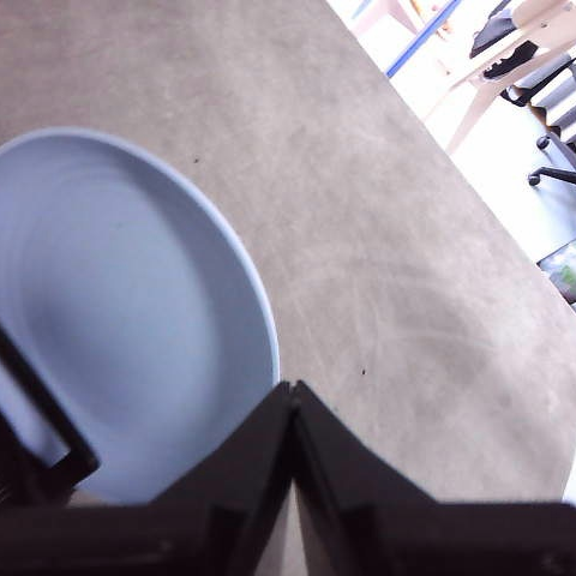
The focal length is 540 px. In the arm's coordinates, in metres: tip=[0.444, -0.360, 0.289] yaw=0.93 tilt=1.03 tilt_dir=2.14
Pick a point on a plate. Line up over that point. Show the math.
Plate: at (120, 281)
Going straight down, the gripper lands at: (67, 557)
Error right in the image ≈ -0.019 m (measured in the arm's xy plane; from this camera angle, the point appears right of the landing spot)
Error up in the image ≈ 0.116 m
Image right, in the arm's axes = (cos(yaw), sin(yaw)) = (cos(0.93), sin(0.93)) = (0.598, 0.802)
Image up, in the arm's axes = (-sin(yaw), cos(yaw)) = (-0.802, 0.598)
Move = error right × image right + error up × image up = -0.019 × (0.598, 0.802) + 0.116 × (-0.802, 0.598) = (-0.104, 0.054) m
Goal = tip + move = (0.444, -0.360) + (-0.104, 0.054) = (0.340, -0.306) m
Length of the move = √((-0.104)² + 0.054²) = 0.117 m
Already lined up (within 0.02 m)? 0.117 ≥ 0.02, so no
